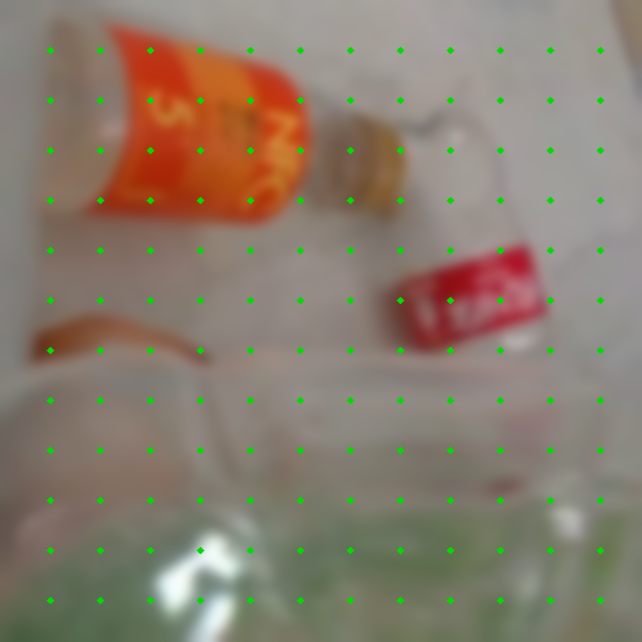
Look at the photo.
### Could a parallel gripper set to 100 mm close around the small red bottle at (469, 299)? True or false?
true

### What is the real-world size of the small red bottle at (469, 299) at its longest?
Around 104 mm long.

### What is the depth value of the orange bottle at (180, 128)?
Looks like 266 mm.

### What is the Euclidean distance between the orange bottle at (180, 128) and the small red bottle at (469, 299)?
Somewhere around 150 mm.

